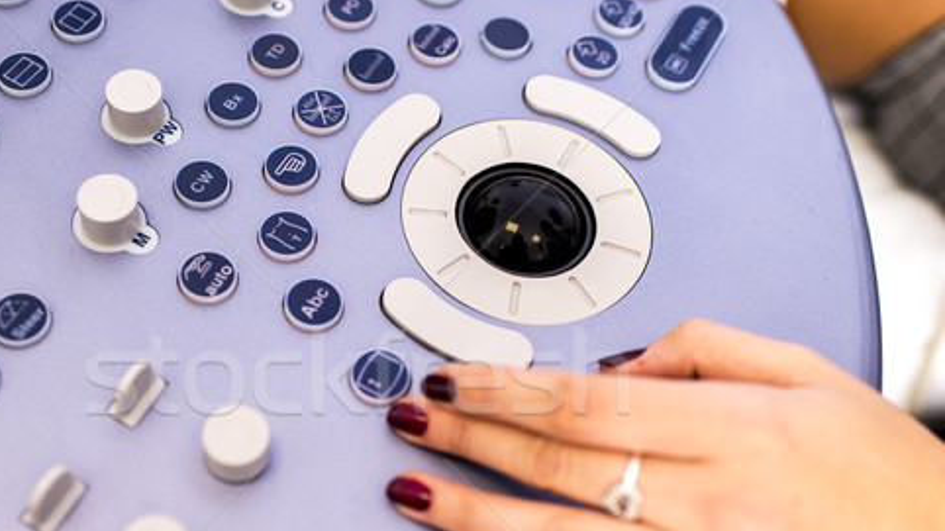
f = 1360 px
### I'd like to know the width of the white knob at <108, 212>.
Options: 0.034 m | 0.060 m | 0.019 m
0.019 m

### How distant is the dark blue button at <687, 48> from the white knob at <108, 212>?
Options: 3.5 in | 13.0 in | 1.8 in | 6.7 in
6.7 in

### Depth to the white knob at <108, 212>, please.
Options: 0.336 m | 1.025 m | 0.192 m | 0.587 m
0.336 m

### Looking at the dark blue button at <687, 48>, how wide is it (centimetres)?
1.5 cm

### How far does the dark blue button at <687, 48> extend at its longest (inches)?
1.0 in

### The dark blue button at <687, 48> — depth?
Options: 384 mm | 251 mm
384 mm

